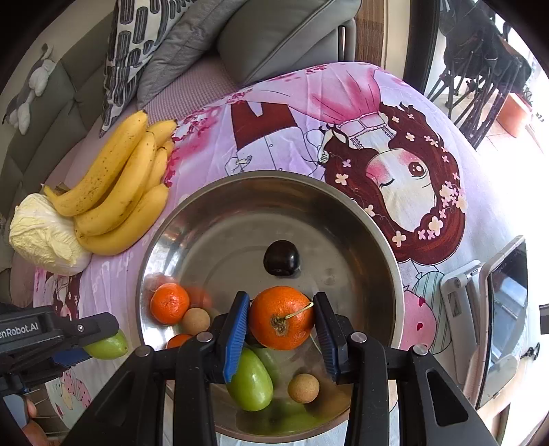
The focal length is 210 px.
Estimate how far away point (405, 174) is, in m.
0.177
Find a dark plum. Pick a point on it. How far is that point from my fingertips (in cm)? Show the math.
Where the fingertips would meet: at (280, 299), depth ≈ 12.9 cm
Dark plum: at (281, 257), depth ≈ 16.2 cm
Forward = object depth - fingertip depth = 16.2 - 12.9 = 3.3 cm
Right of the fingertips ≈ 0.1 cm
Down from the fingertips ≈ -2.4 cm
Distance = √(forward² + right² + down²) = √(3.3² + 0.1² + (-2.4)²) = 4.1 cm
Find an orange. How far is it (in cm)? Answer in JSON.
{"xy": [281, 317], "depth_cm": 10.3}
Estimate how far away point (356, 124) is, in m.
0.210
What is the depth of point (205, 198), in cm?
18.8
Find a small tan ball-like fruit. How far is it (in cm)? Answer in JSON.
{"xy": [304, 388], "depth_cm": 13.2}
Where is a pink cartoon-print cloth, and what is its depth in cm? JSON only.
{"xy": [292, 110], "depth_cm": 24.2}
